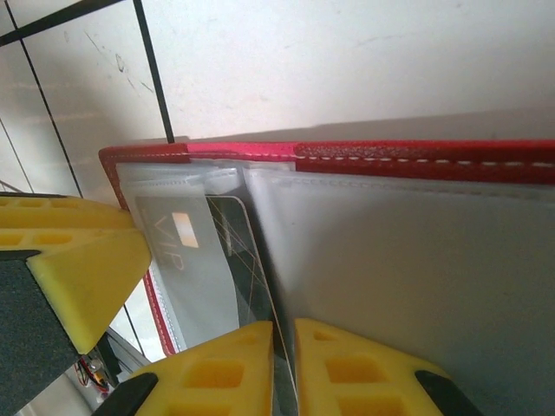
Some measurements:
For the VIP card located at x=178, y=234 to line up with the gripper, a person would need to move it in this view to the right.
The sideways direction that takes the gripper toward the dark credit card located at x=243, y=250 is left.
Gripper direction (vertical, image) to get away from the VIP card located at x=178, y=234: down.
best vertical move in the frame to get away from the dark credit card located at x=243, y=250: down
